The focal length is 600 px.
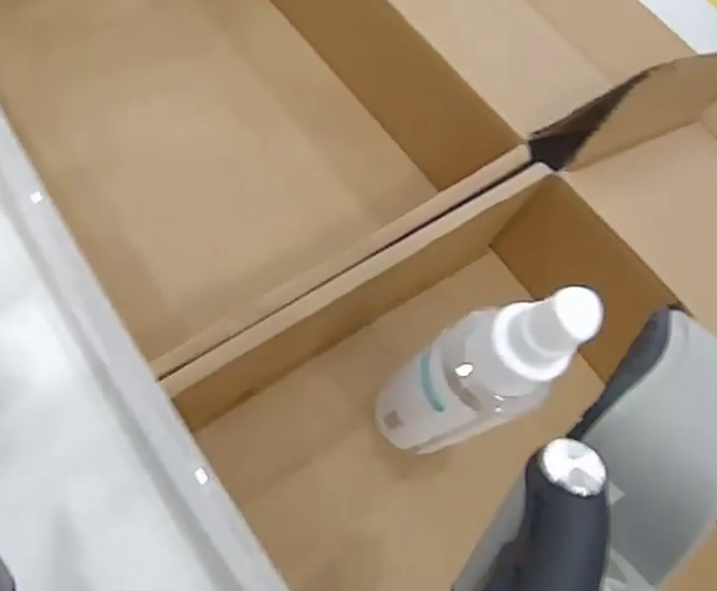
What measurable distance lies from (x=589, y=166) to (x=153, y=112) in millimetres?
236

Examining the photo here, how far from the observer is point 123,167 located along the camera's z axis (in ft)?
1.026

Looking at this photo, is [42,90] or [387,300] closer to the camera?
[387,300]

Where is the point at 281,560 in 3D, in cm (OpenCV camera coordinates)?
(-3.5, 11.5, 25.6)

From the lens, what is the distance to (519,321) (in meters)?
0.189

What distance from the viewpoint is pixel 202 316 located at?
28.9 cm

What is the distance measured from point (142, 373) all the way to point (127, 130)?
0.194 meters

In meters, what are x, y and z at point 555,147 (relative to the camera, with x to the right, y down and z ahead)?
(0.090, -0.070, 0.293)

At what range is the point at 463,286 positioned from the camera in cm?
33.0

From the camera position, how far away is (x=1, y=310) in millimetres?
269

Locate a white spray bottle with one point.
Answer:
(477, 386)

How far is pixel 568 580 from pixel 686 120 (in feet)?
1.294

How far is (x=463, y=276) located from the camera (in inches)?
13.10

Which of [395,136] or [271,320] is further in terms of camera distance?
[395,136]

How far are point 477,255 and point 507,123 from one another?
7.1cm

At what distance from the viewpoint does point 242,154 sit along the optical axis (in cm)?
33.2

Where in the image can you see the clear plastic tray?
(39,218)

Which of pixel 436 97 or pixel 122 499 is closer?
pixel 122 499

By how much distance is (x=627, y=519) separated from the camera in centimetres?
9.3
